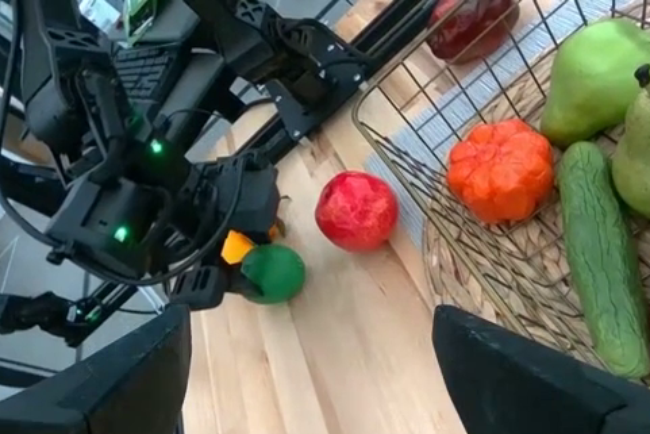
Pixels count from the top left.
Should a hand pushing the cucumber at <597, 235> toward the gripper rest on its right side, camera's view? Yes
If the cucumber and the green fruit at <273, 265> swapped places, which one would move rightward in the picture, the green fruit at <273, 265> or the cucumber? The green fruit
If an outpainting tool extended the scene outward past the green pear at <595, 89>, away from the green fruit at <273, 265>, which border would grow, right or left? Right
If this photo were rotated a quarter turn anticlockwise, which part would the green pear end up in, bottom or top? Top
With a dark bar growing down from the image's top, would the green pear stay uncovered longer than the green fruit at <273, 265>? No
